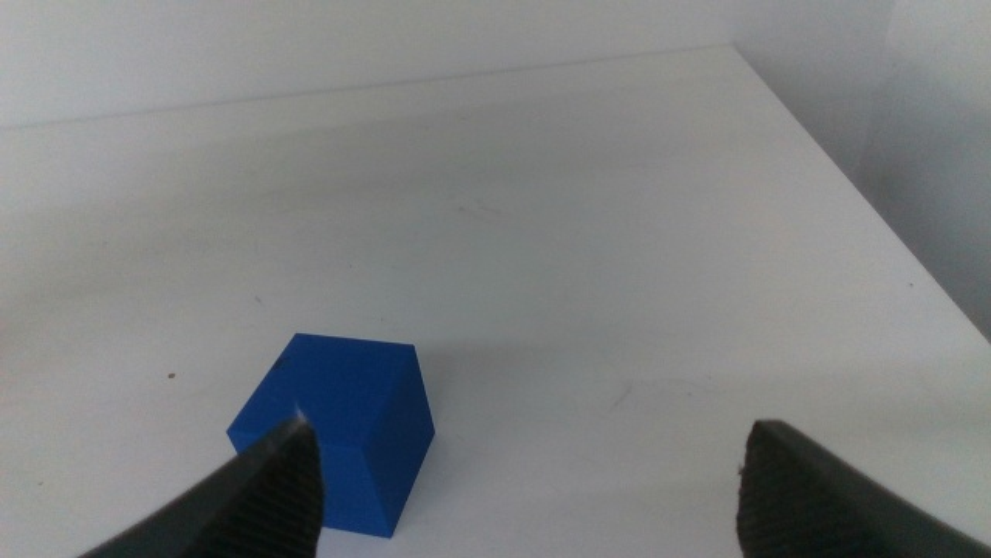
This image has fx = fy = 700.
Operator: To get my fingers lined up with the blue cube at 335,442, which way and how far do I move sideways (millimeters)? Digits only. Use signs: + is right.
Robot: -56
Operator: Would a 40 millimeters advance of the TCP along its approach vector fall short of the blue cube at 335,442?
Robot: yes
